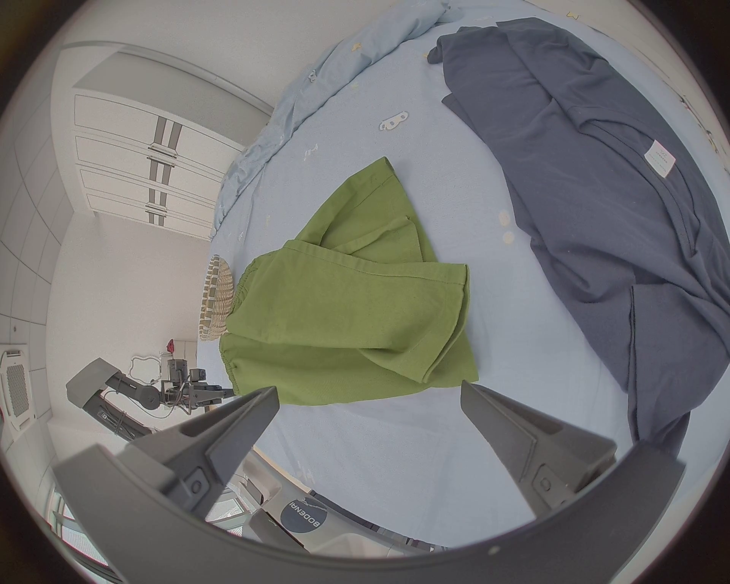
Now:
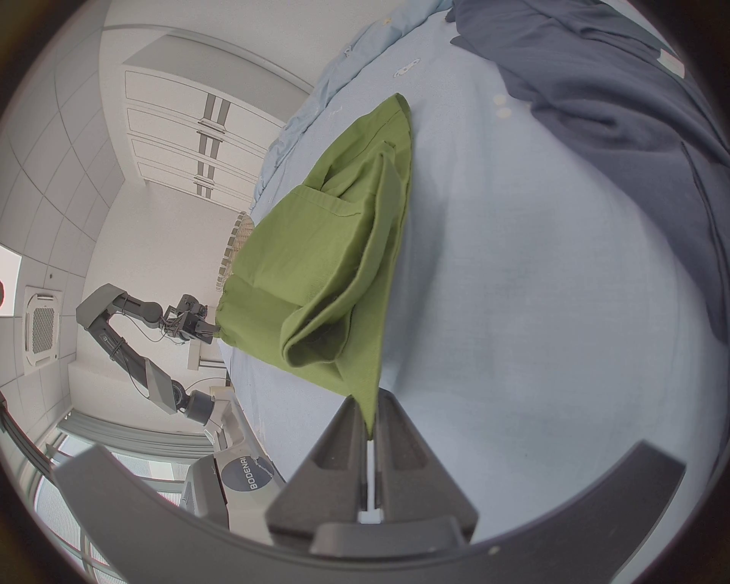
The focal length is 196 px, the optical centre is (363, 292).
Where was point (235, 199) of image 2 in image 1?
[191, 224]
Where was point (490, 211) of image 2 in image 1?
[498, 327]
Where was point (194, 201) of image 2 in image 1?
[146, 230]
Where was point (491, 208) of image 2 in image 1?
[498, 325]
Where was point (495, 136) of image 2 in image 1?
[502, 261]
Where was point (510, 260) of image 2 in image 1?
[509, 360]
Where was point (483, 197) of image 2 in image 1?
[493, 316]
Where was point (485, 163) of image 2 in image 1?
[495, 286]
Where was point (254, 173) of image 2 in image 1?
[209, 196]
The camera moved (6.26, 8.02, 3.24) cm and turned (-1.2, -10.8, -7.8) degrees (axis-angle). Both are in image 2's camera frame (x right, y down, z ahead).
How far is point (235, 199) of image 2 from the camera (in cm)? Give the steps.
In image 1: (191, 224)
Lens distortion: too large to triangulate
Depth by eye ≈ 189.8 cm
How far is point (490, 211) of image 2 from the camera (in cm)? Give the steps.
In image 1: (498, 327)
Lens distortion: too large to triangulate
Depth by eye ≈ 8.2 cm
